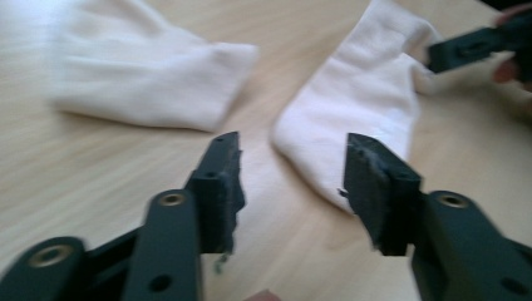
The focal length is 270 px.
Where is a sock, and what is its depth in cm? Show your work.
Pixel: (355, 98)
Opposite edges: (321, 66), (409, 136)
Span in the image = sqrt((409 - 321)^2 + (136 - 66)^2) = 112 px
Actual span ≈ 8.5 cm
Distance = focal length * actual span / span in the image = 270 * 8.5 / 112 = 20.5 cm
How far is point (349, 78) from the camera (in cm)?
21.1
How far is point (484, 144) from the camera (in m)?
0.215
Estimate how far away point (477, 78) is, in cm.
27.4
